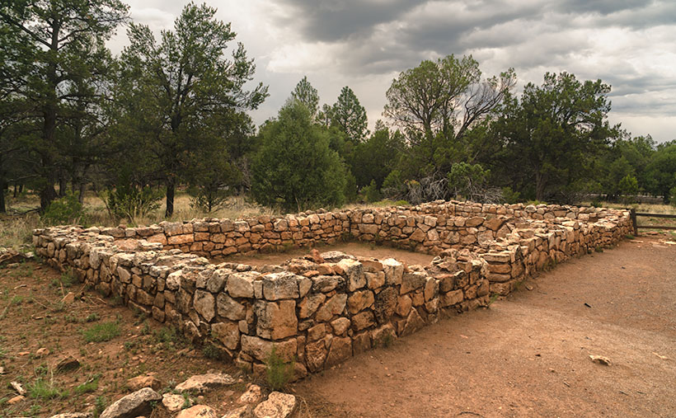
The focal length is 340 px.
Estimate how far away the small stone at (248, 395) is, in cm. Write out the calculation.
Edges: (239, 397), (262, 397)
True size ≈ 21.0 cm
Size in the image = 262 - 239 = 23 px
Depth = focal length * true size / size in the image = 340 * 21.0 / 23 = 310.4 cm
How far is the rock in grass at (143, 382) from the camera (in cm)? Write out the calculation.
Edges: (126, 384), (161, 383)
True size ≈ 33.6 cm
Size in the image = sqrt((161 - 126)^2 + (384 - 383)^2) = 35 px
Depth = focal length * true size / size in the image = 340 * 33.6 / 35 = 326.4 cm
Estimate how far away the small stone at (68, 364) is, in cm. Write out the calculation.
Edges: (55, 368), (79, 361)
True size ≈ 26.1 cm
Size in the image = sqrt((79 - 55)^2 + (368 - 361)^2) = 25 px
Depth = focal length * true size / size in the image = 340 * 26.1 / 25 = 355.0 cm
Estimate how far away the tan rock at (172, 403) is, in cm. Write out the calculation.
Edges: (161, 402), (185, 402)
True size ≈ 20.7 cm
Size in the image = 185 - 161 = 24 px
Depth = focal length * true size / size in the image = 340 * 20.7 / 24 = 293.2 cm
